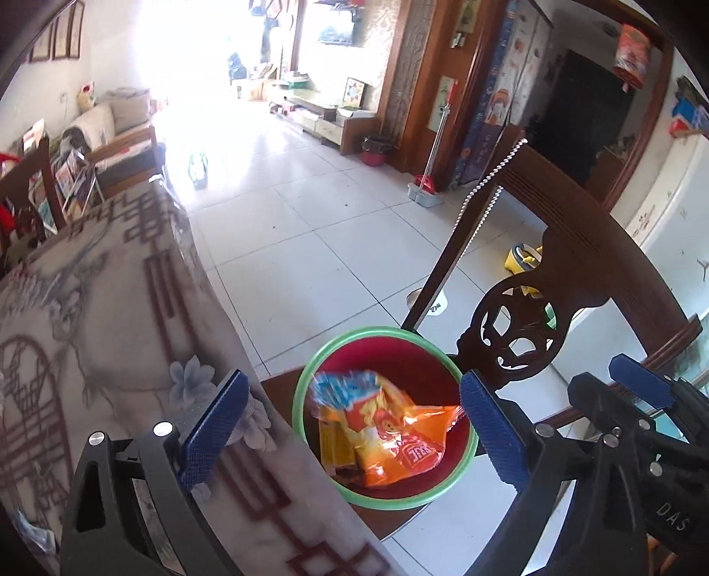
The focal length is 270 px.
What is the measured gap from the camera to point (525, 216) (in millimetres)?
2137

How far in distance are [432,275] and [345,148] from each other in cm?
214.0

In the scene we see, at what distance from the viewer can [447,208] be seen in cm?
190.3

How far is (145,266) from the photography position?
0.290 metres

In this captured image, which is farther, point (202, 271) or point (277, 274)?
point (277, 274)

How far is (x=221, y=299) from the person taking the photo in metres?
1.125

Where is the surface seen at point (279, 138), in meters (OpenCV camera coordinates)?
(-0.768, -1.650, 2.378)

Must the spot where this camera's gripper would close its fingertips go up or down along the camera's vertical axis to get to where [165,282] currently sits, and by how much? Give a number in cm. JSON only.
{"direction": "up", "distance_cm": 5.6}

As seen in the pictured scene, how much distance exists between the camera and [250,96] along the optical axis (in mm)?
3202

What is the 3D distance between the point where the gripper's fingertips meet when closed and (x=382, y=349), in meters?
0.265

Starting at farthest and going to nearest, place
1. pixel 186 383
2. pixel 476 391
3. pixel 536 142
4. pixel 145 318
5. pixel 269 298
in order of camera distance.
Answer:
pixel 536 142 → pixel 269 298 → pixel 145 318 → pixel 186 383 → pixel 476 391

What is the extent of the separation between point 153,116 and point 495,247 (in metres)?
3.654

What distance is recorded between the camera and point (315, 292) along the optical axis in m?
1.236

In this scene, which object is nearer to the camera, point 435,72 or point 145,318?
point 145,318

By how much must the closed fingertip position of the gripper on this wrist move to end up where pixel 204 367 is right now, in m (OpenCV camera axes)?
(-0.146, 0.032, 0.101)

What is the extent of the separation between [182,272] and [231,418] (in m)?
0.277

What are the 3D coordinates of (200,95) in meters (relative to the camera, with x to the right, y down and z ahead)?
(-2.679, -3.533, 3.182)

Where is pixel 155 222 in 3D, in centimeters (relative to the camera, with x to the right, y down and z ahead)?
(-32.5, -12.4, 34.4)

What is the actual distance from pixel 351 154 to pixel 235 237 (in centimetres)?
144.1

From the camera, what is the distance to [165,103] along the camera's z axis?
2888 millimetres

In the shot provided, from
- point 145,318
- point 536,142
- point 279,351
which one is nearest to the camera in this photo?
point 145,318

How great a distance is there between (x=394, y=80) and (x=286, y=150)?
3.783ft

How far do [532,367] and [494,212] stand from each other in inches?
81.06

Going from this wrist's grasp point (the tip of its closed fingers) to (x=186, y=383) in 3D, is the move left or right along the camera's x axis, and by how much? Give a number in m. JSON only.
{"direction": "left", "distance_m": 0.162}

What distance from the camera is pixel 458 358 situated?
496 mm

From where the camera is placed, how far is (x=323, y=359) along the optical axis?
1.089 ft

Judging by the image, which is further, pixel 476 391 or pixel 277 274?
pixel 277 274
